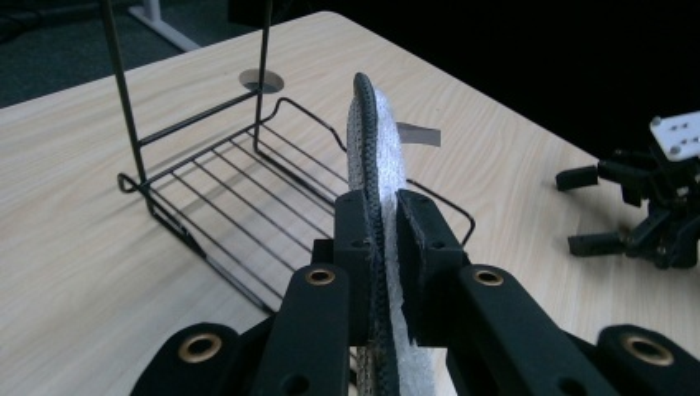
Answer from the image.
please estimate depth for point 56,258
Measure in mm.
218 millimetres.
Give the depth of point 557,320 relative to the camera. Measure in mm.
289 millimetres.
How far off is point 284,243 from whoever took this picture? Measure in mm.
269 millimetres.
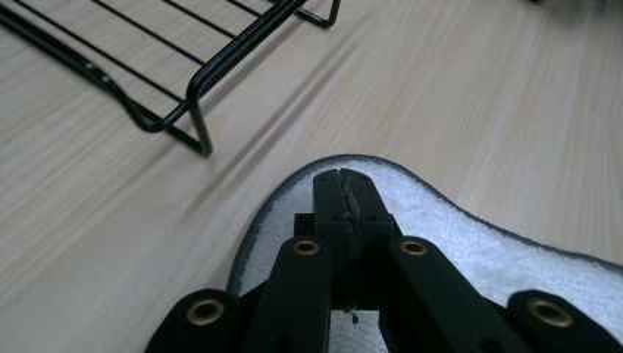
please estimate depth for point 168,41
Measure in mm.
163 millimetres.
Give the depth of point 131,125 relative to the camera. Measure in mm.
140 millimetres.
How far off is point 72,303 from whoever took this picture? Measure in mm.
106 millimetres.
